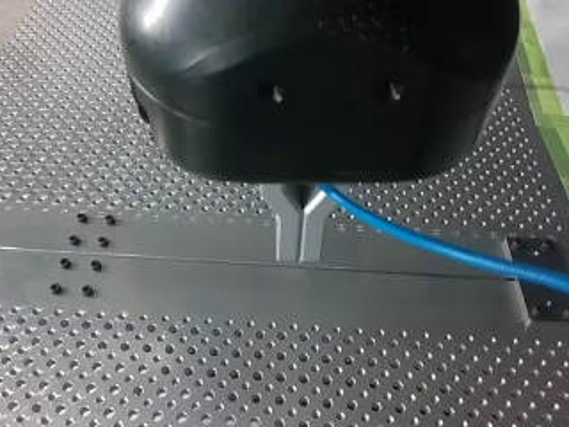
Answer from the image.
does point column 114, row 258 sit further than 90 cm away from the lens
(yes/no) no
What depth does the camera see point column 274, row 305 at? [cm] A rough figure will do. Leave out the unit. 51
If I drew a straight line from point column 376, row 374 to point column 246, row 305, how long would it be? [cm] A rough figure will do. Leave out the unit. 13
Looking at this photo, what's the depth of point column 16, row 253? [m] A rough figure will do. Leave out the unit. 0.53
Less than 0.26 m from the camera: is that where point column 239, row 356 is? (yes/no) no
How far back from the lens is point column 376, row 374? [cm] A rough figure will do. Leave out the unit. 46
